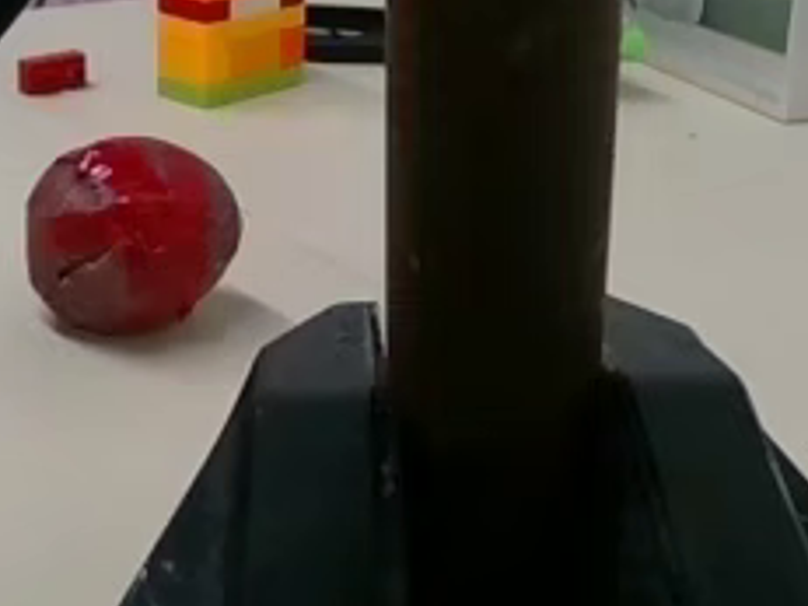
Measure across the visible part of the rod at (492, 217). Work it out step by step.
Real size ≈ 1.2 cm
Edge pixels: (390, 217), (606, 217)
Size in the image = 606 - 390 = 216 px
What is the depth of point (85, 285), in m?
0.387
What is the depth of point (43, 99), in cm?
63.6
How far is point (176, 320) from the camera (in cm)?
39.8
